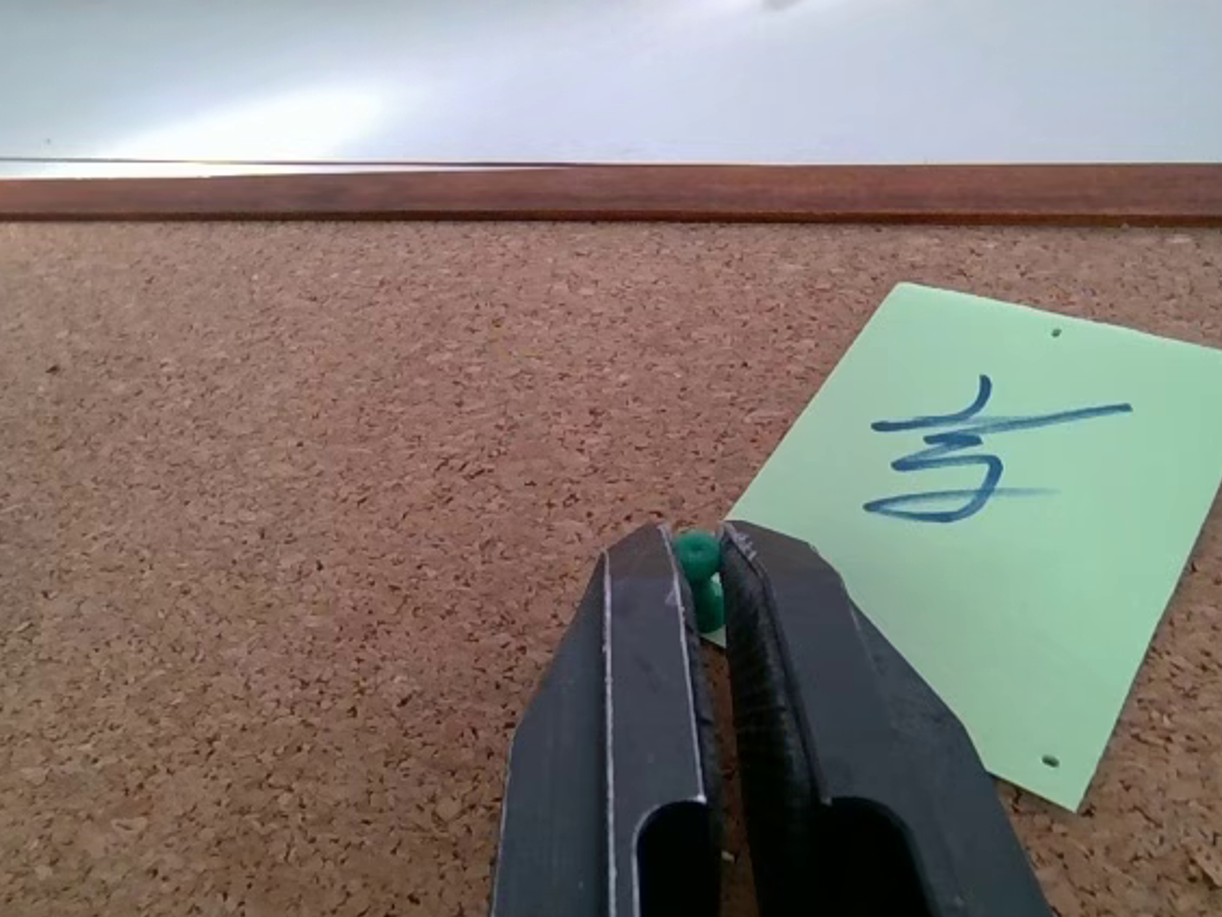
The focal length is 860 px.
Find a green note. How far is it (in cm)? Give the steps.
Position in the image: (1002, 523)
Endpoints: (795, 420), (1173, 588)
Span in the image = √((1173 − 795)² + (588 − 420)²) = 414 px
Real span ≈ 5.3 cm
Distance = focal length × real span / span in the image = 860 × 5.3 / 414 = 11.0 cm
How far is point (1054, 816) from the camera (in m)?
0.086
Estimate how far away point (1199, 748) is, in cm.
8.8
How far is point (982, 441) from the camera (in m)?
0.120
